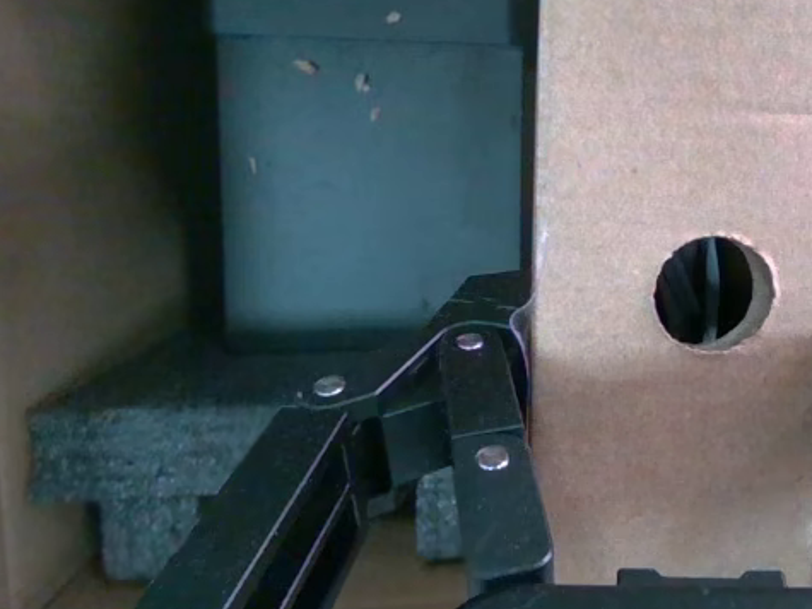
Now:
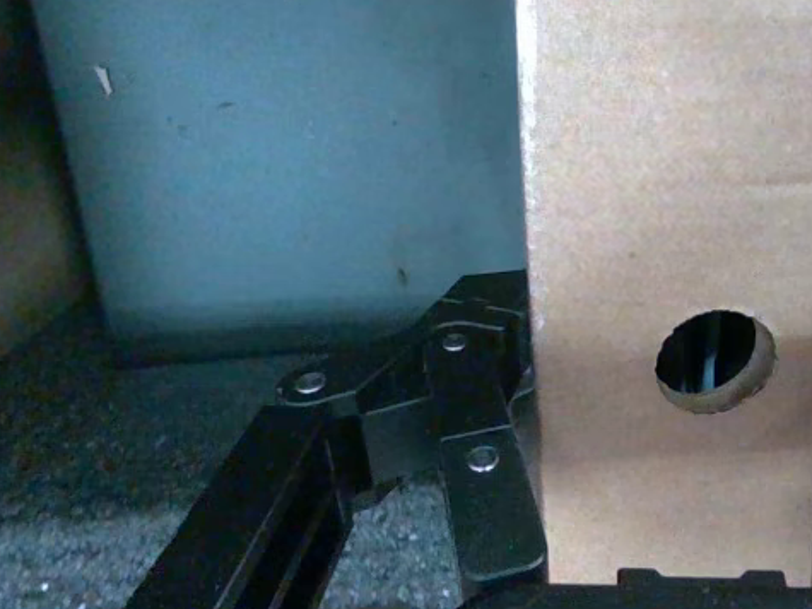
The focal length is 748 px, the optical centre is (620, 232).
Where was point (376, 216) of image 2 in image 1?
[412, 261]
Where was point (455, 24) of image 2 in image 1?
[473, 141]
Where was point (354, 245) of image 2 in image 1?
[395, 280]
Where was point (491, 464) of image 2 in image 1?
on the gripper
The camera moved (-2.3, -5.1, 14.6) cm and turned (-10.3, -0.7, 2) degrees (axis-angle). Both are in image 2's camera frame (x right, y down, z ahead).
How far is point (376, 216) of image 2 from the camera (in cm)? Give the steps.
In image 1: (412, 261)
Lens distortion: small
Corrected for the turn = (412, 261) rotated by (10.3, 0.7, -2) degrees = (419, 133)
Disparity in y = 133 - 216 = -83 px
Pixels from centre = 133 - 232 = -99 px
Depth = (focal length * move down - pixels from centre * move ahead) / disparity = (748 * (-5.1) - (-99) * 14.6) / (-83) = (-3814.8 - (-1445.4)) / (-83) = -2369.4 / (-83) = 28.5 cm
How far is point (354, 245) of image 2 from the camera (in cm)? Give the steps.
In image 1: (395, 280)
Lens distortion: small
Corrected for the turn = (395, 280) rotated by (10.3, 0.7, -2) degrees = (404, 153)
Disparity in y = 153 - 245 = -92 px
Pixels from centre = 153 - 232 = -79 px
Depth = (focal length * move down - pixels from centre * move ahead) / disparity = (748 * (-5.1) - (-79) * 14.6) / (-92) = (-3814.8 - (-1153.4)) / (-92) = -2661.4 / (-92) = 28.9 cm
